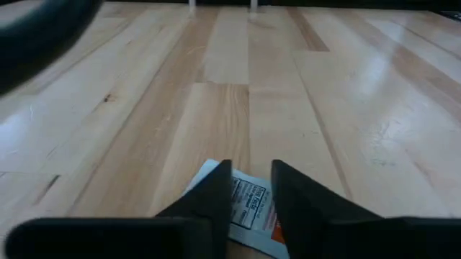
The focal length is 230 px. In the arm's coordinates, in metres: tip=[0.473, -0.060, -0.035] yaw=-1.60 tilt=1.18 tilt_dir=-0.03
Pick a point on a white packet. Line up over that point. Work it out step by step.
White packet: at (255, 230)
Where the gripper would land: (252, 185)
Gap right in the image: about 0.000 m
Gap up in the image: about -0.023 m
Image right, in the arm's axes = (cos(yaw), sin(yaw)) = (cos(-1.60), sin(-1.60)) = (-0.029, -1.000)
Image up, in the arm's axes = (-sin(yaw), cos(yaw)) = (1.000, -0.029)
Move = gap right * image right + gap up * image up = 0.000 * (-0.029, -1.000) + (-0.023) * (1.000, -0.029) = (-0.023, 0.001) m
New position = tip + move = (0.473, -0.060) + (-0.023, 0.001) = (0.450, -0.059) m
Distance to move = sqrt((-0.023)^2 + 0.001^2) = 0.023 m
Already lined up (within 0.02 m)? 0.023 >= 0.02, so no
